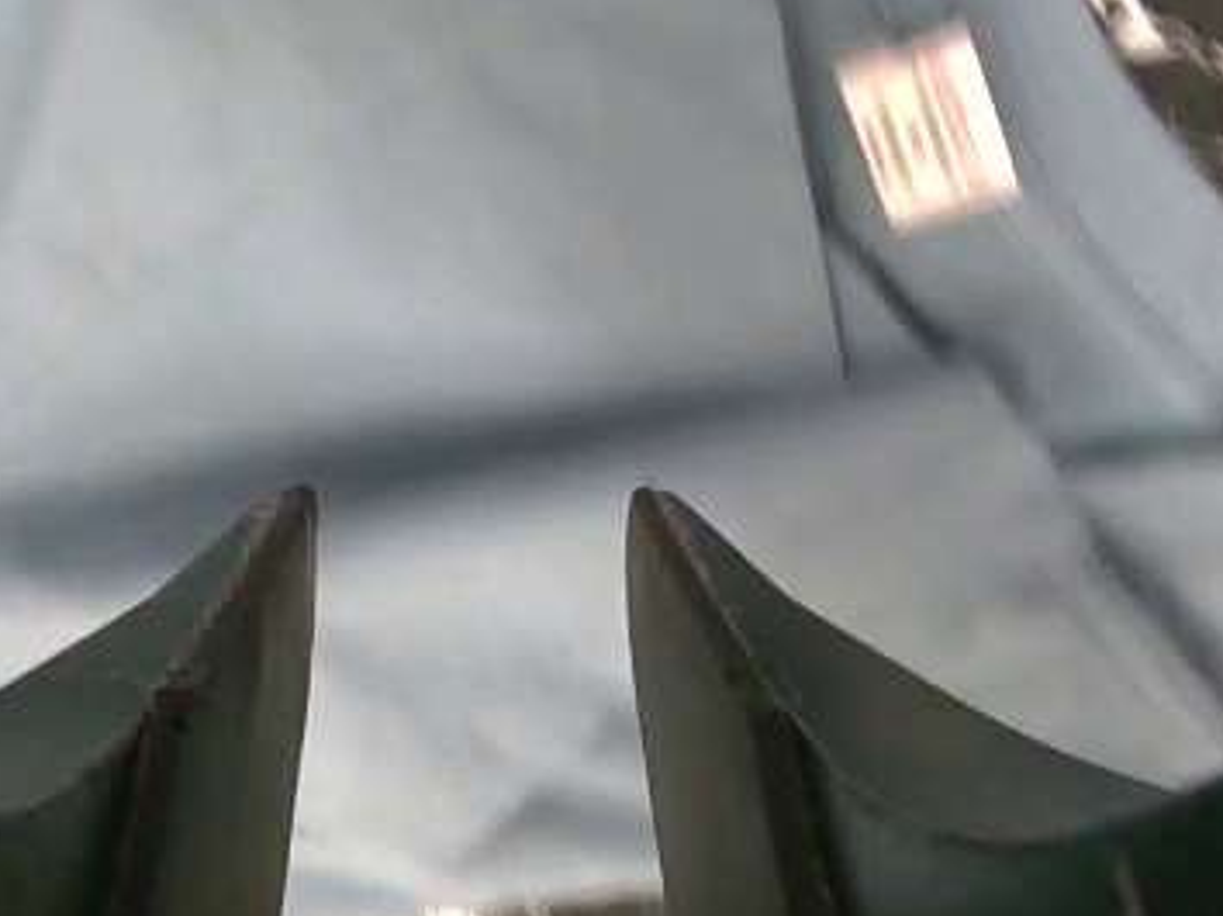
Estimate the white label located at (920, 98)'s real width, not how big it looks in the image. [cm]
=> 2cm
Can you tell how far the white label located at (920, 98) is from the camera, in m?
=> 0.21m
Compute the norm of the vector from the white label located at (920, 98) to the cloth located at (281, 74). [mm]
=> 103mm
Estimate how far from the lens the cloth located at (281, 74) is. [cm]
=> 23cm
